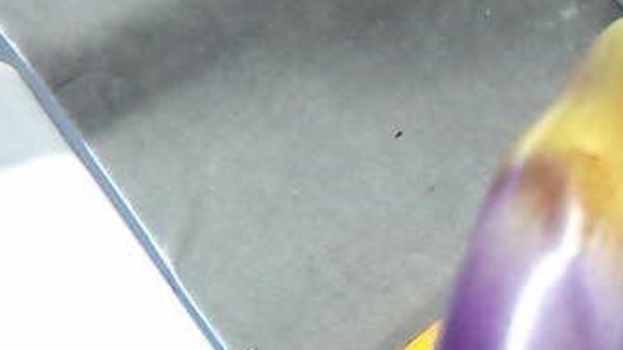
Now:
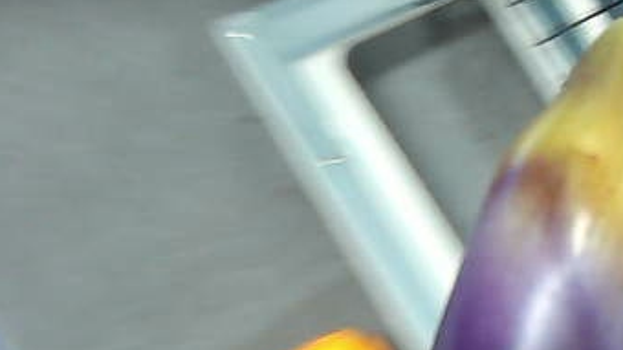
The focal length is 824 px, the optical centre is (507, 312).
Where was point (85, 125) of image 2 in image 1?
[271, 157]
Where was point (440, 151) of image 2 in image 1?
hidden
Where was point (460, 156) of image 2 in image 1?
hidden
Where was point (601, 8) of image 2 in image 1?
out of view
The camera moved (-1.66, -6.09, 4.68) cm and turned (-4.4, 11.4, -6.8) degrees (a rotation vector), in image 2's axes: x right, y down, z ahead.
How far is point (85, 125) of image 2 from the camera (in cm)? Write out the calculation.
In image 1: (271, 157)
Lens distortion: small
Without the rotation = (271, 157) rotated by (4.4, -11.4, 6.8) degrees = (101, 35)
Shift in y = 35 − 125 = -90 px
Pixels from centre = 35 − 312 = -277 px
Depth = (focal length × move down − pixels from centre × move ahead) ÷ shift = (824 × (-6.09) − (-277) × 4.68) ÷ (-90) = (-5018.16 − (-1296.36)) ÷ (-90) = -3721.8 ÷ (-90) = 41.4 cm
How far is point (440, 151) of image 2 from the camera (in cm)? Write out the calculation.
In image 1: hidden, so can't triangulate
Depth ≈ 44.6 cm
